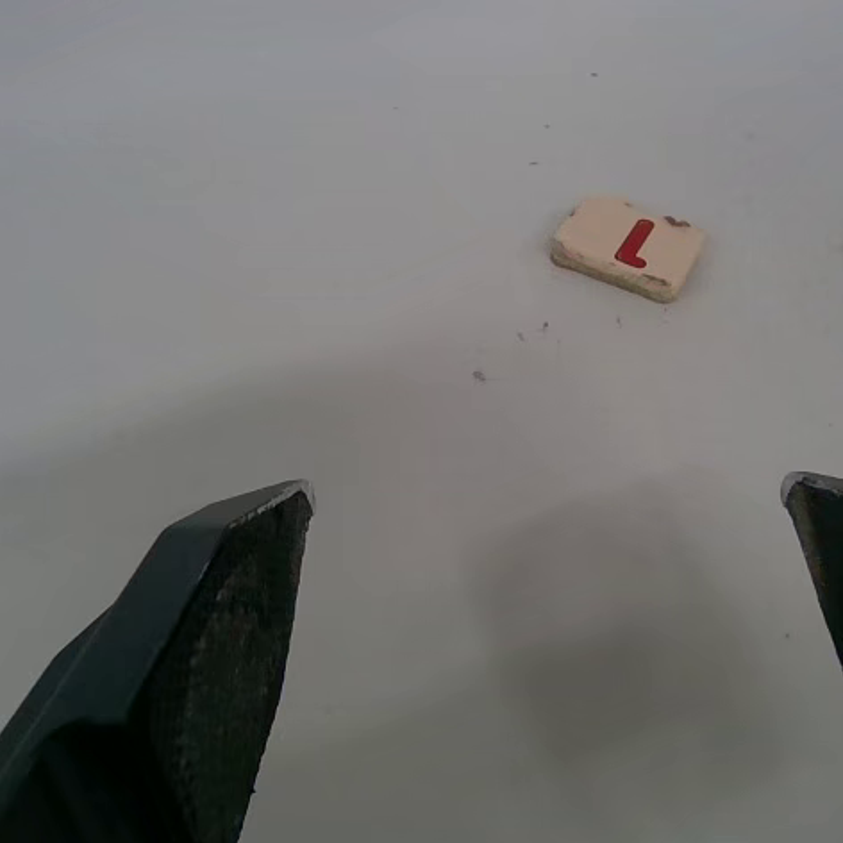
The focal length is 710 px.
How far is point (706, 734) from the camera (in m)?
0.106
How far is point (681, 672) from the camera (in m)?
0.114
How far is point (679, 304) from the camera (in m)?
0.171
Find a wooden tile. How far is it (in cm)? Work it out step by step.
Location: (638, 250)
Edges: (564, 222), (692, 269)
Apparent span = √((692 − 564)² + (269 − 222)²) = 136 px
Actual span ≈ 3.5 cm
Distance from the camera = focal length × actual span ÷ apparent span = 710 × 3.5 ÷ 136 = 18.3 cm
